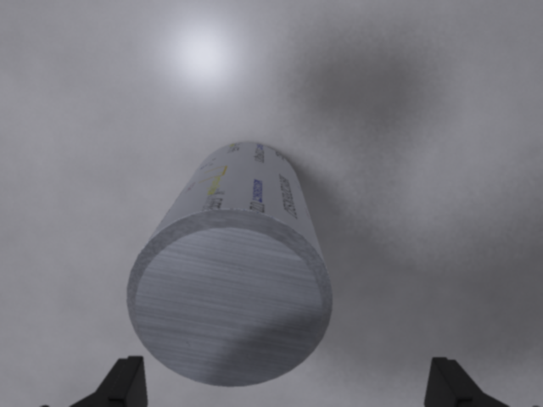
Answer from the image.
Seen from the camera, the can seen at <232, 274> lies at a depth of 115 millimeters.
Seen from the camera, the spot at pixel <239, 8> lies at a depth of 201 millimeters.
Seen from the camera, the spot at pixel <286, 142> lies at a depth of 225 millimeters.
